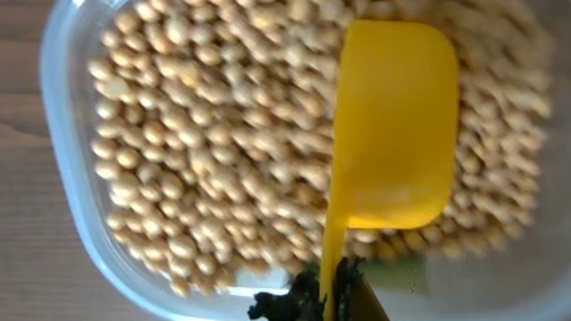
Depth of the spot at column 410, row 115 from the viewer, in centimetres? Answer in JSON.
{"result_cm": 10.4}
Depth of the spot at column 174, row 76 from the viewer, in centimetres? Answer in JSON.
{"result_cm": 12.5}
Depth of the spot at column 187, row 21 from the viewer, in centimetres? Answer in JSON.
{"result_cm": 12.3}
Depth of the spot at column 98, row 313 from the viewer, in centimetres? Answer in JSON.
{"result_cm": 25.1}
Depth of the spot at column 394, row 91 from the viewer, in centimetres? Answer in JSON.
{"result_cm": 10.4}
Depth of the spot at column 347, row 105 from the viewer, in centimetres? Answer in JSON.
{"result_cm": 10.6}
